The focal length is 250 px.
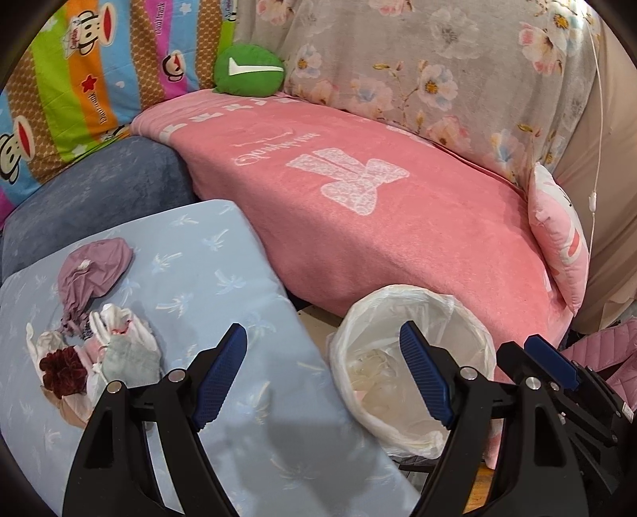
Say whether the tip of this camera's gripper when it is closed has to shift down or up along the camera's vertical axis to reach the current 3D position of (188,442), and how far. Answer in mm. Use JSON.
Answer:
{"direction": "down", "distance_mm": 17}

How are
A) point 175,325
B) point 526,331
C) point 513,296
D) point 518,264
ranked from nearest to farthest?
1. point 175,325
2. point 526,331
3. point 513,296
4. point 518,264

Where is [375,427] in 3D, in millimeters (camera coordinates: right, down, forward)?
(55, 179, 213)

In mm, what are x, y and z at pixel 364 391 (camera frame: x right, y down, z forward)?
(80, 259, 427)

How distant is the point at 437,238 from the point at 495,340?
0.217m

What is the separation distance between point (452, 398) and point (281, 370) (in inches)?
9.02

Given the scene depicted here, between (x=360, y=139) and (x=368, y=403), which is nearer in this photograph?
(x=368, y=403)

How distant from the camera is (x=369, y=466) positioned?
193mm

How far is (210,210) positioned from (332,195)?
23.2 centimetres

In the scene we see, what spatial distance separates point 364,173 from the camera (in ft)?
1.722

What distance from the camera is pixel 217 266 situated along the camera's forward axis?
0.343 meters

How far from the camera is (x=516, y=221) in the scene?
0.538m

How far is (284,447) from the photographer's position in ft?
0.652

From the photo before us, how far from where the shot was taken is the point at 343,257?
0.428 m

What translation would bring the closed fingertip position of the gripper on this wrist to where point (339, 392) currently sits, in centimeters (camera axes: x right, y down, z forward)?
(1.7, 11.6, 11.9)

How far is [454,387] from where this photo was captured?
71mm

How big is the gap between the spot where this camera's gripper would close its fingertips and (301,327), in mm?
189

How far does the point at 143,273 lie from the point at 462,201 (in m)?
0.694

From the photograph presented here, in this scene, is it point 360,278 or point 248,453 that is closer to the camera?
point 248,453

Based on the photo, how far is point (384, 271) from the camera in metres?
0.400

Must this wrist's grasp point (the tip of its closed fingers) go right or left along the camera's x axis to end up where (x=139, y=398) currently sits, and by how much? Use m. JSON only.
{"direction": "left", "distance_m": 0.069}

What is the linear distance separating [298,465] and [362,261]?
12.68 inches

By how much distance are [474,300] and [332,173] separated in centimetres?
36.9

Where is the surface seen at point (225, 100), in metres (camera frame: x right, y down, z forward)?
(-0.409, -0.660, 0.795)

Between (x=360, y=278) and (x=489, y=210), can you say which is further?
(x=489, y=210)

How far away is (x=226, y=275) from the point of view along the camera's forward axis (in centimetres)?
33.5

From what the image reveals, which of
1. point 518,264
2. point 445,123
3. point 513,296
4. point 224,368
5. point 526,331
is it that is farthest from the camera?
point 445,123
